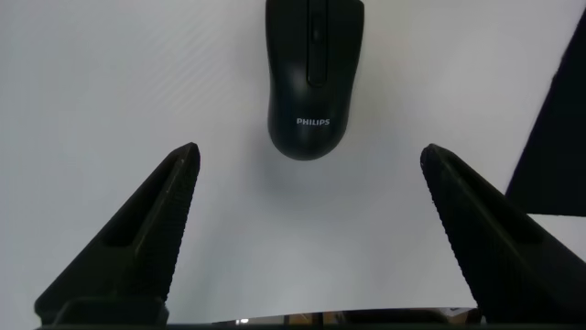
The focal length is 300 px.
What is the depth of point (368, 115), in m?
0.218
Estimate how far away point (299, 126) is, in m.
0.184
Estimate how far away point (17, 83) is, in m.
0.195
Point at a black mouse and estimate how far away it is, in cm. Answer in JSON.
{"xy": [314, 27], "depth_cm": 16.5}
